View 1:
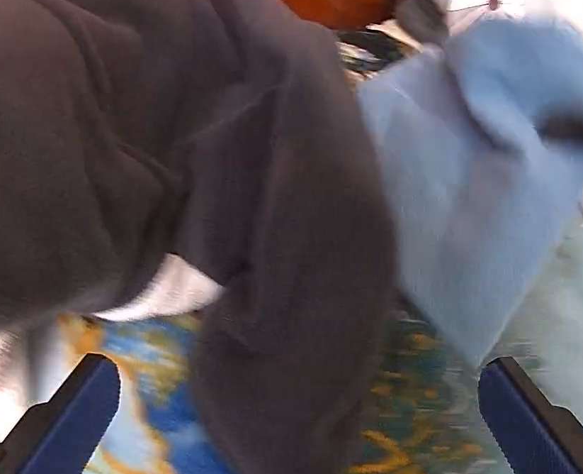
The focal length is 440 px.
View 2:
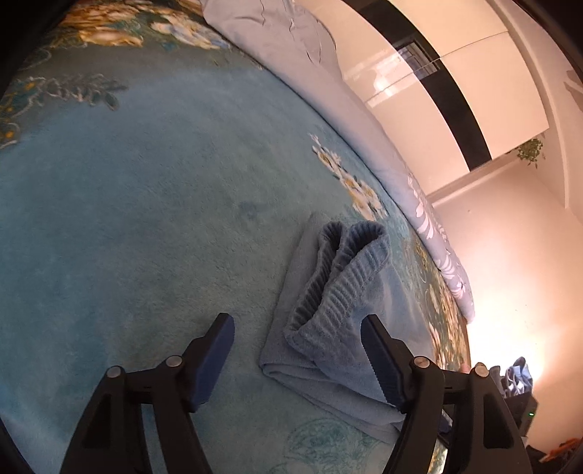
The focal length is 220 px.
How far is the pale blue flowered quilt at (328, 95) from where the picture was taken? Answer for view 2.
43.4 cm
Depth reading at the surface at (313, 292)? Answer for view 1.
16.5 cm
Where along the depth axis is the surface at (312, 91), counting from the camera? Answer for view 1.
17.6 cm
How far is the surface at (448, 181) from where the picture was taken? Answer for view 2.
160.7 cm
